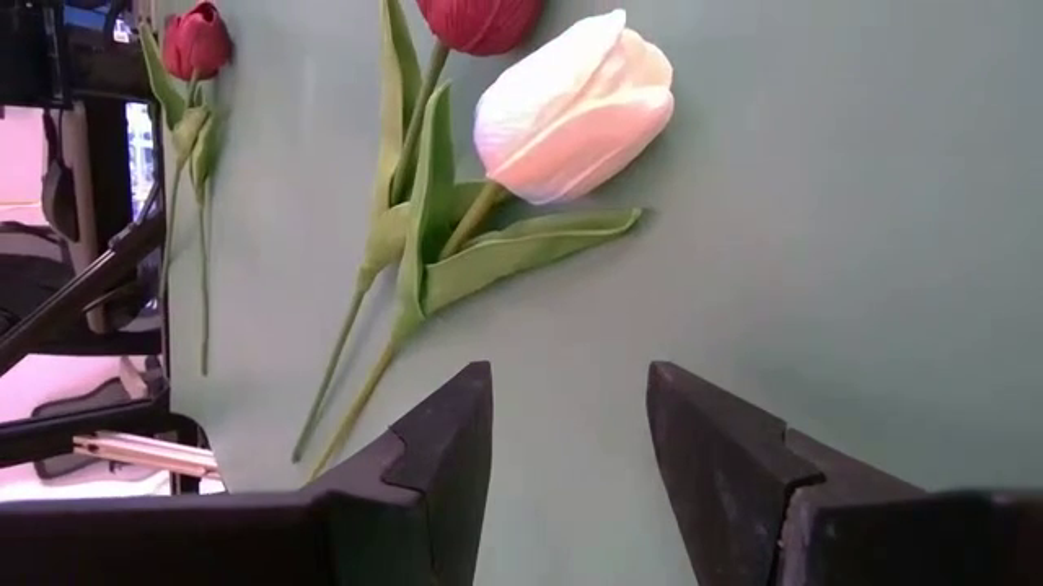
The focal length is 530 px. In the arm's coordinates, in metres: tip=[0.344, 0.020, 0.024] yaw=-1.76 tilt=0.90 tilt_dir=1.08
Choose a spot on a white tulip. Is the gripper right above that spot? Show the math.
White tulip: pixel (574, 101)
Where the gripper would land: (668, 359)
Error right in the picture: about -0.007 m
Error up in the picture: about 0.058 m
Picture right, in the arm's axes = (cos(yaw), sin(yaw)) = (cos(-1.76), sin(-1.76)) = (-0.188, -0.982)
Picture up, in the arm's axes = (-sin(yaw), cos(yaw)) = (0.982, -0.188)
Move = error right * picture right + error up * picture up = -0.007 * (-0.188, -0.982) + 0.058 * (0.982, -0.188) = (0.058, -0.004) m
Target = tip + move = (0.344, 0.020) + (0.058, -0.004) = (0.402, 0.016) m
Length of the move = sqrt(0.058^2 + (-0.004)^2) = 0.058 m
Lined up (within 0.02 m)? 0.058 >= 0.02, so no
